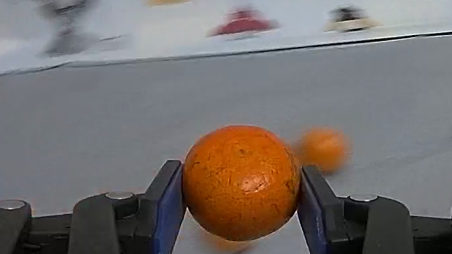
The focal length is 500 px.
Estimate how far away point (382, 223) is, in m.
0.087
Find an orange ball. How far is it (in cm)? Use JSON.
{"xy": [240, 183], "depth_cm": 12.1}
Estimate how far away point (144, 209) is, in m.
0.102
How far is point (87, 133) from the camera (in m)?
0.474
